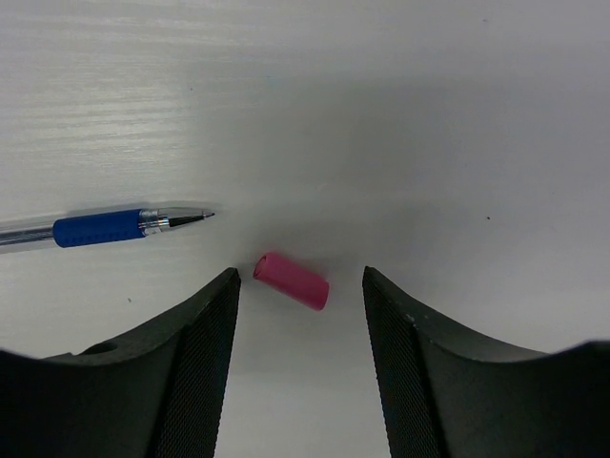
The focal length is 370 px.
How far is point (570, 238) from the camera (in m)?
0.16
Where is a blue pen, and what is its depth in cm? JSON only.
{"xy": [102, 228], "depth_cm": 12.7}
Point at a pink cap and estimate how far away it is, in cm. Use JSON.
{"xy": [287, 277], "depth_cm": 14.8}
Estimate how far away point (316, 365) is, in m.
0.18
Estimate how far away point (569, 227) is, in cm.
15.6
